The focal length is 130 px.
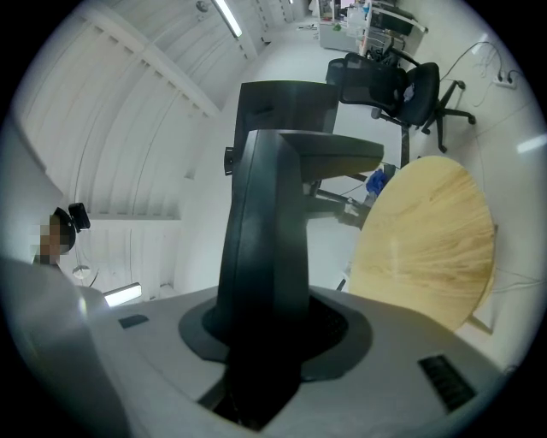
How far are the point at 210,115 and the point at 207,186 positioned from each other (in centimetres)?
112.6

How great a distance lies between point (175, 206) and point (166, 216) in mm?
192

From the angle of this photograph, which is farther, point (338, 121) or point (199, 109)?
point (199, 109)

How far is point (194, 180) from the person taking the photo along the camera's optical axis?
1.58 metres

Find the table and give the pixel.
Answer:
[427, 240]

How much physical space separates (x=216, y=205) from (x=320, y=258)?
51.20 inches

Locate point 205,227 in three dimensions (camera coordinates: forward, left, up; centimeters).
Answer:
(149.7, 88.4, -14.2)

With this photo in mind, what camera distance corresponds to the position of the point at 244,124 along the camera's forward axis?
764 mm

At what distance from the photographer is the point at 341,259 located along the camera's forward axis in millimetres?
1133

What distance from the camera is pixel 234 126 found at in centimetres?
146.1

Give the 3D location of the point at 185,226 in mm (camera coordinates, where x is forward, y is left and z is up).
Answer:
(1593, 1282, -147)

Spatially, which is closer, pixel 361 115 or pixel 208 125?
pixel 361 115

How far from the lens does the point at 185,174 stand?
1579mm

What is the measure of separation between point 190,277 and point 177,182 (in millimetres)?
1368

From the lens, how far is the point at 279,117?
679mm

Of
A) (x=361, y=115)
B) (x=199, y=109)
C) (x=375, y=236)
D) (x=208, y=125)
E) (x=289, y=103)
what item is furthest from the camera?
(x=208, y=125)

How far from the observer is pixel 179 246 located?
162.0 centimetres

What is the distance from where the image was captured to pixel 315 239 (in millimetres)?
1197
